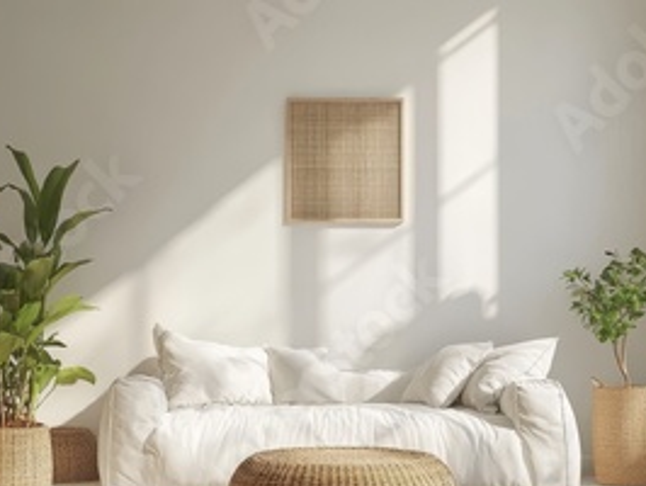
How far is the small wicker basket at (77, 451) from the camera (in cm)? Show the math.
Edge pixels: (74, 425), (74, 484)
Real span ≈ 30.1 cm
Span in the image = 484 − 425 = 59 px
Focal length ≈ 1220 px
Distance = focal length × real span ÷ span in the image = 1220 × 30.1 ÷ 59 = 622.4 cm
